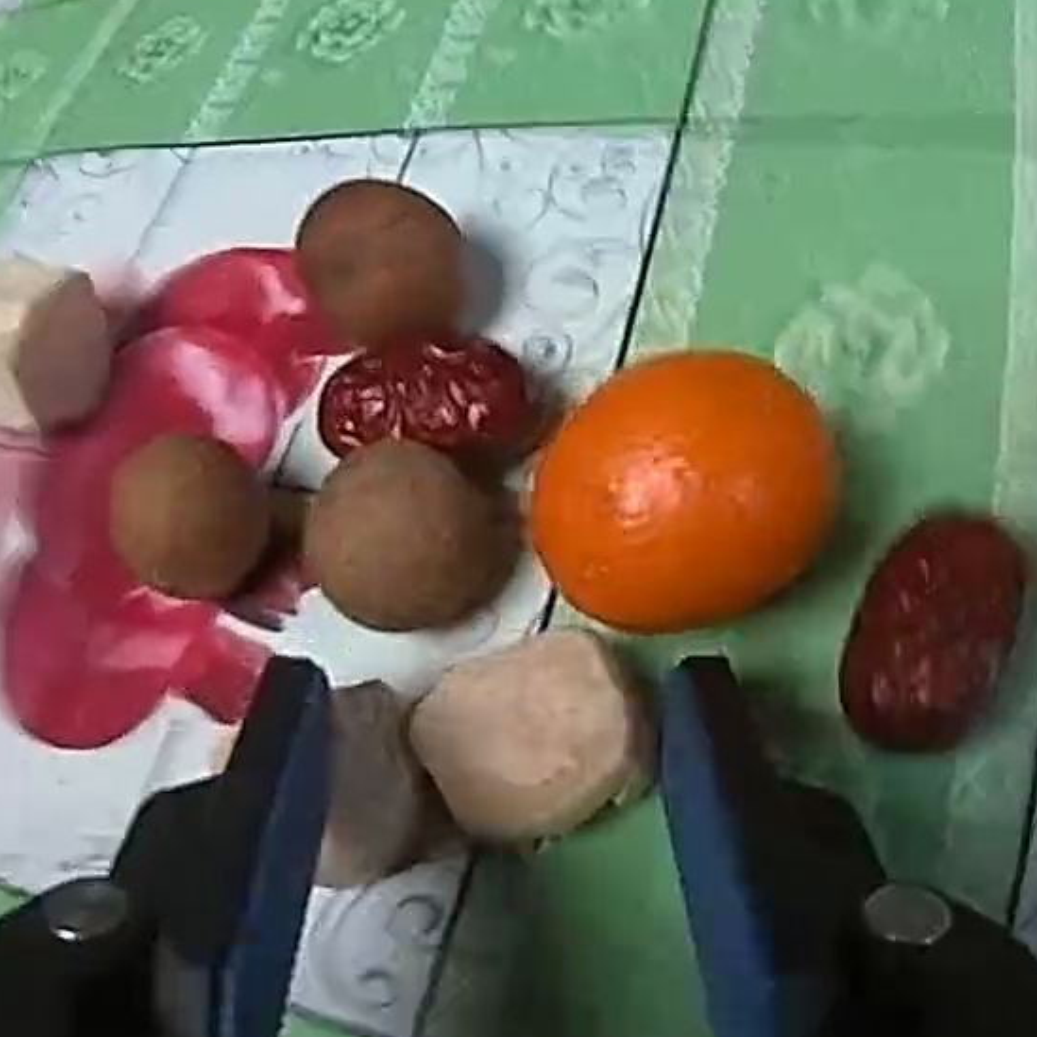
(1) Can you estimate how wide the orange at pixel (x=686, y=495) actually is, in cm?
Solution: 3.3 cm or so.
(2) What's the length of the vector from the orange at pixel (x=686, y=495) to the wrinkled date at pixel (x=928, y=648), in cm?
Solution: About 2.9 cm, straight-line.
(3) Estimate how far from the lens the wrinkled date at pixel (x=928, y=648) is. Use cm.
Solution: Somewhere near 10.6 cm.
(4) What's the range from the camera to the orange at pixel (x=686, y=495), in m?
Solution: About 0.113 m from the camera.
